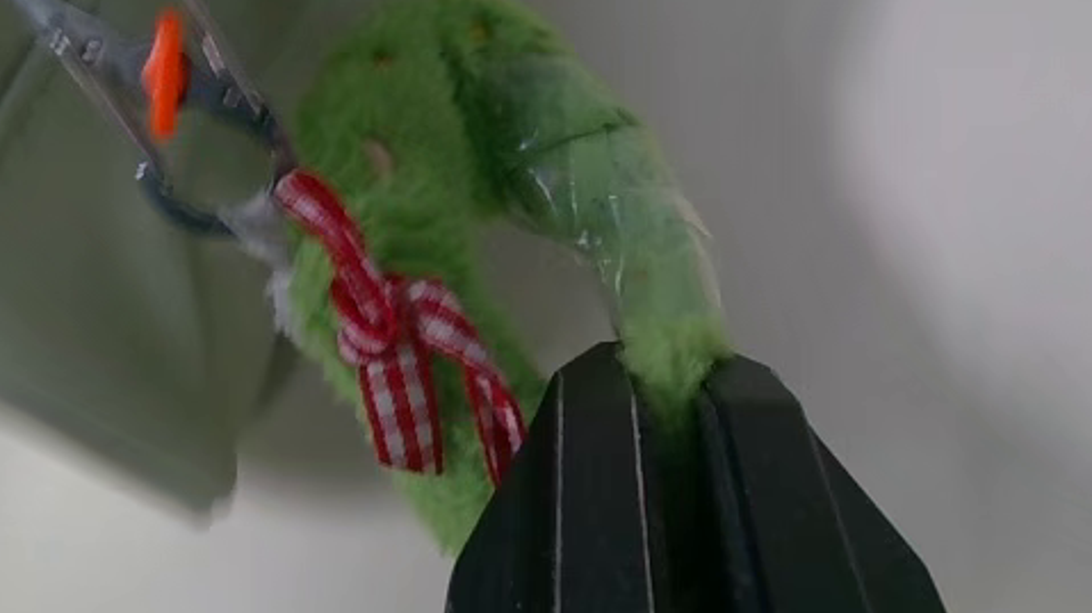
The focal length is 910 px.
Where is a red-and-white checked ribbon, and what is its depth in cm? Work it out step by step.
Pixel: (395, 317)
Edge pixels: (340, 349), (456, 303)
Span in pixels = sqrt((456 - 340)^2 + (349 - 303)^2) = 125 px
Actual span: about 1.3 cm
Distance = focal length * actual span / span in pixels = 910 * 1.3 / 125 = 9.5 cm
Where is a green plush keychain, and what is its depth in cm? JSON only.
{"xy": [450, 119], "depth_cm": 10.5}
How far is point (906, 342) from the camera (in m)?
0.13
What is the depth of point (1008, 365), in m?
0.12
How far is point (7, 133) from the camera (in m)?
0.10
